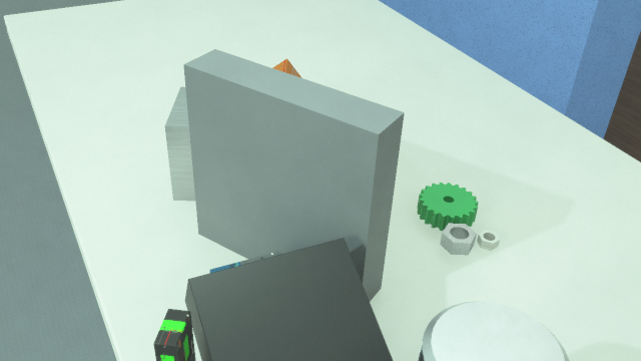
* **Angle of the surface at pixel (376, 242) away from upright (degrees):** 0°
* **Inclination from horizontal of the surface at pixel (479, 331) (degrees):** 0°
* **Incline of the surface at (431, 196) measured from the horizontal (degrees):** 0°
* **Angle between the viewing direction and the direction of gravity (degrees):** 55°
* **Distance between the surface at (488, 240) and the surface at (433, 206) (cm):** 6 cm
